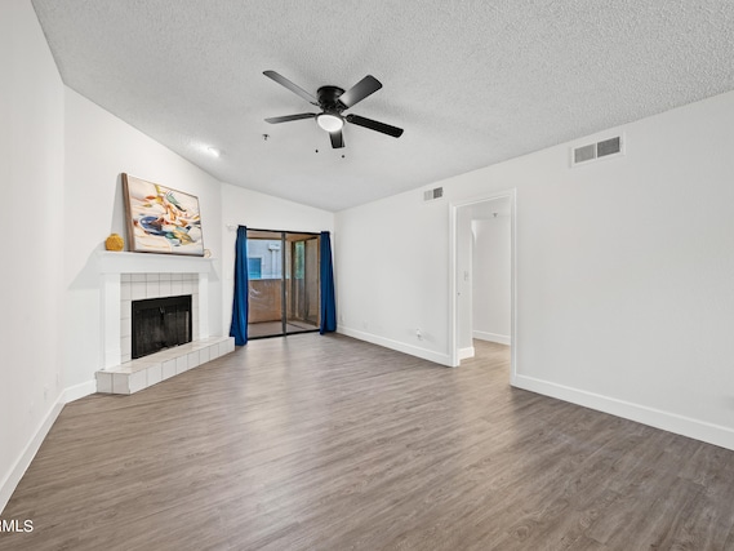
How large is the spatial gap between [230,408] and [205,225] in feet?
11.1

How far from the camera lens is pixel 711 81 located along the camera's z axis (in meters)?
2.44

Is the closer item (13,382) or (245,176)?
(13,382)

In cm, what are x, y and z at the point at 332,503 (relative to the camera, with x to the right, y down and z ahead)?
(-20, 129, 184)

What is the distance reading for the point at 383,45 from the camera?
89.0 inches

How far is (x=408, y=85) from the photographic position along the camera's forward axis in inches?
106

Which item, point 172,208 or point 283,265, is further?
point 283,265

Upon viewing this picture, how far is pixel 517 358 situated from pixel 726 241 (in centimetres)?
200

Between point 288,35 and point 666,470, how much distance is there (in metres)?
3.92

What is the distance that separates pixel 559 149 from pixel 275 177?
3973 mm

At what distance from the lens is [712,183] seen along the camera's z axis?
263 cm

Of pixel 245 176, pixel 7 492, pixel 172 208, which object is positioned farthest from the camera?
pixel 245 176

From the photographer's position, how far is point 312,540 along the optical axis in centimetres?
158

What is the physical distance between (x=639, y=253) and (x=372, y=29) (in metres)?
2.88

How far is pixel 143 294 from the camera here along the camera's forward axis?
4123 mm

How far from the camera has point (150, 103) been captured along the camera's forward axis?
3355mm

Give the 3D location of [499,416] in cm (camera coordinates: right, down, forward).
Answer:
(122, 130, 307)

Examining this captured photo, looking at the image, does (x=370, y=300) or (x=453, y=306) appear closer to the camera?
(x=453, y=306)

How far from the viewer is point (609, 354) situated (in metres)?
3.17

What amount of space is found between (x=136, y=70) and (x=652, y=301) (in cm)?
496

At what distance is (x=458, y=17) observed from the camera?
1.99 m

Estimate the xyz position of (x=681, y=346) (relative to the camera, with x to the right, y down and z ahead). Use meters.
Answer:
(2.55, 0.58, 2.77)

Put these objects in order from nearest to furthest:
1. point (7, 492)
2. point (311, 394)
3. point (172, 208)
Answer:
point (7, 492)
point (311, 394)
point (172, 208)
